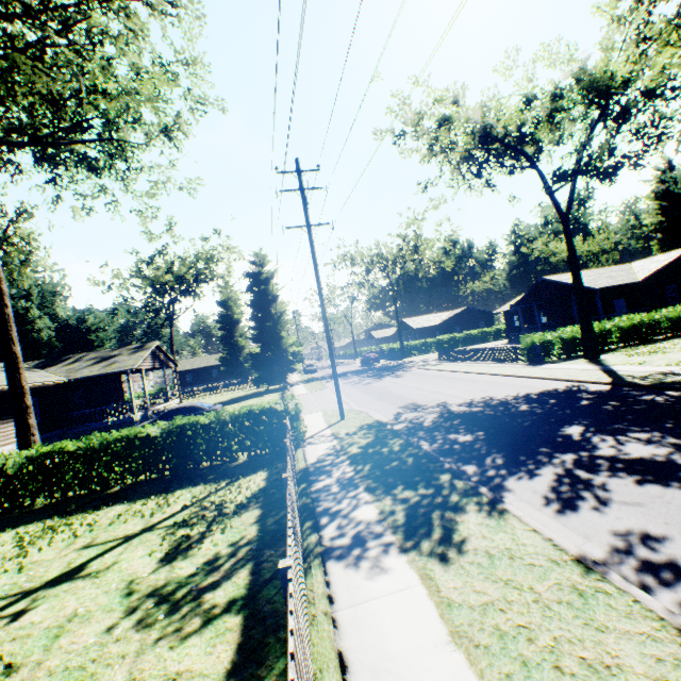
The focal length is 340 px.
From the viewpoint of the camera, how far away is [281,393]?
108 ft

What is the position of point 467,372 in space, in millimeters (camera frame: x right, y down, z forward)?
(8852, 2259, 23703)

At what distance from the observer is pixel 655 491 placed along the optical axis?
562cm

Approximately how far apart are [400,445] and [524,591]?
20.2ft

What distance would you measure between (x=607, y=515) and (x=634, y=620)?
7.37 feet

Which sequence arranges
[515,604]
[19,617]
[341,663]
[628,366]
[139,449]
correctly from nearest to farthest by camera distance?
[341,663] → [515,604] → [19,617] → [139,449] → [628,366]

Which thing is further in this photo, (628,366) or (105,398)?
(105,398)

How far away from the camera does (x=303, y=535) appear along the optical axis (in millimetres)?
6070

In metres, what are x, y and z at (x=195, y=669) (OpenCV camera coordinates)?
(-1.61, 3.66, 3.78)

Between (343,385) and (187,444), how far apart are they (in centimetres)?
1898

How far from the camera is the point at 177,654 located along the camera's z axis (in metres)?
4.03

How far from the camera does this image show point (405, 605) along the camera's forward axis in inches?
158

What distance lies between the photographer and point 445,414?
13.2 meters

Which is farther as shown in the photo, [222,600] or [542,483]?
[542,483]

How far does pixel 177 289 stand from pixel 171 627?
46.9 metres

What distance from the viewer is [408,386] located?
22.2m

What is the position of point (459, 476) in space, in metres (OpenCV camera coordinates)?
(2.53, 2.89, 7.27)

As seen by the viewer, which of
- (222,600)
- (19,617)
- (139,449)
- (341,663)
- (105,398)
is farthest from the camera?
(105,398)

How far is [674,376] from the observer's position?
40.8 feet

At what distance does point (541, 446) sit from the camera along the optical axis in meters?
8.35

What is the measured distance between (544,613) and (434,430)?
784cm

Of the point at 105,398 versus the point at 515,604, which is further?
the point at 105,398

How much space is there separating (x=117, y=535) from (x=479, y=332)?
187ft
